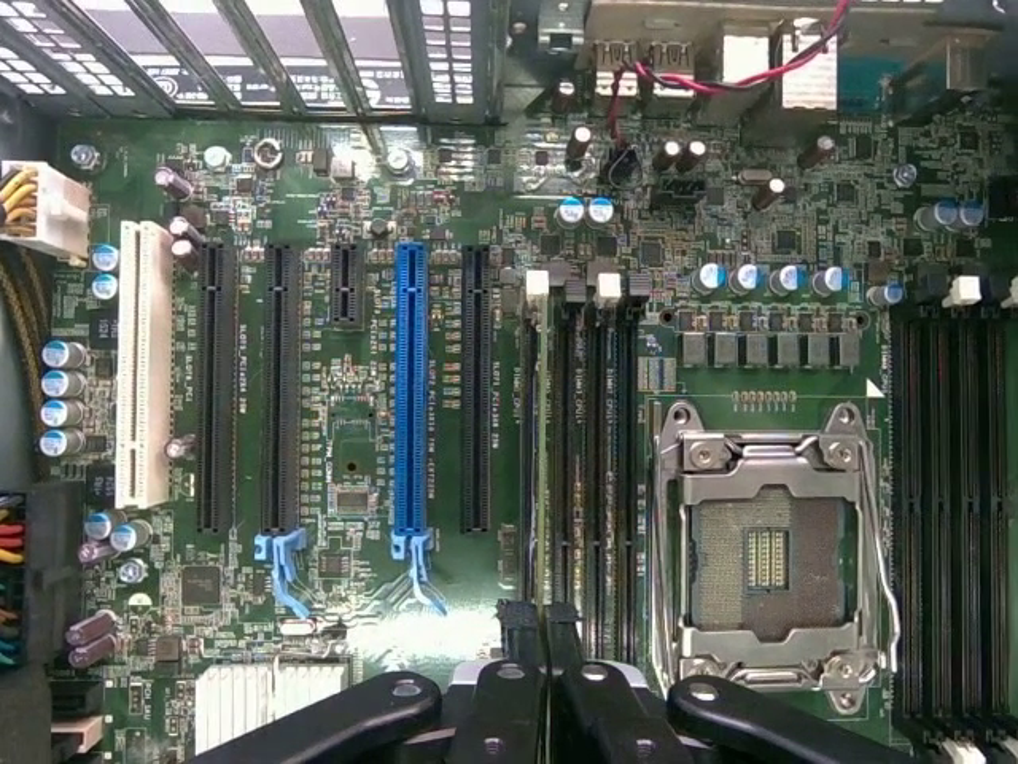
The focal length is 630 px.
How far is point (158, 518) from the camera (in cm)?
19.8
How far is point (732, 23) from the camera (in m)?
0.180
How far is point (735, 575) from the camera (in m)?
0.203
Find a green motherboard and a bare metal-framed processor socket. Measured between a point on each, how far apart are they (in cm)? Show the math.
Green motherboard: at (764, 209), depth ≈ 20.9 cm
Bare metal-framed processor socket: at (767, 549), depth ≈ 20.4 cm
Gap across the image ≈ 11.3 cm
Depth gap = 20.9 - 20.4 = 0.5 cm
Straight-line distance = sqrt(gap across the image^2 + depth gap^2) = sqrt(11.3^2 + 0.5^2) = 11.3 cm
